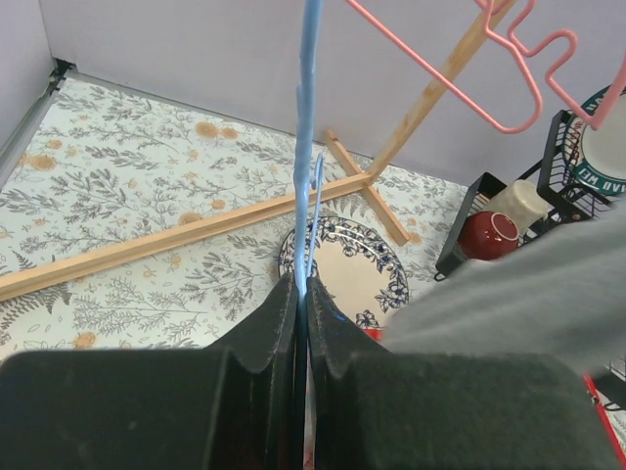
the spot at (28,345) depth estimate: 0.42 meters
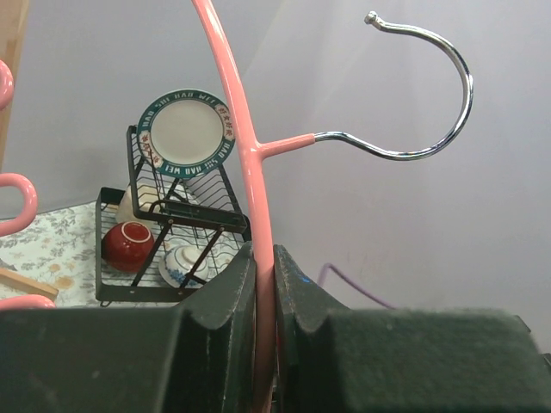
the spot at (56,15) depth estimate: 0.52 meters
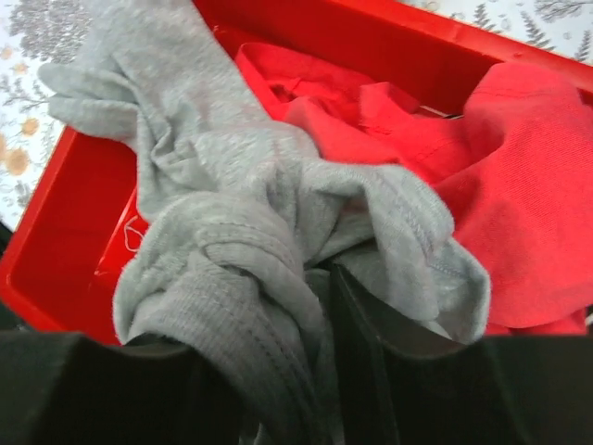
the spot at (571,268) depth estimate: 0.11 meters
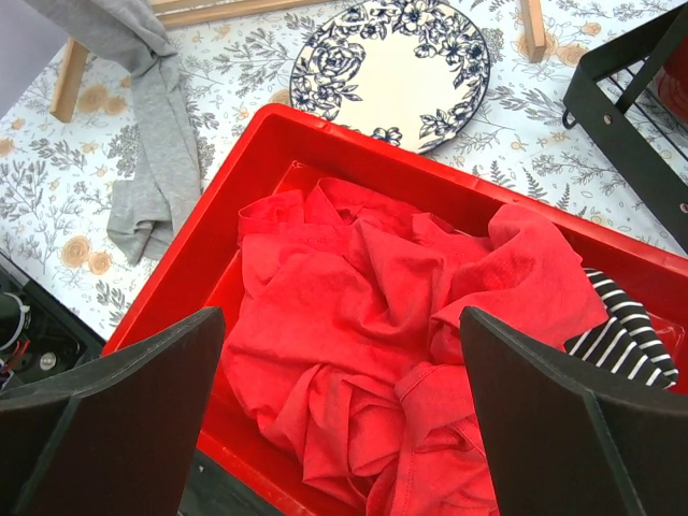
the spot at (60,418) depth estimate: 0.06 meters
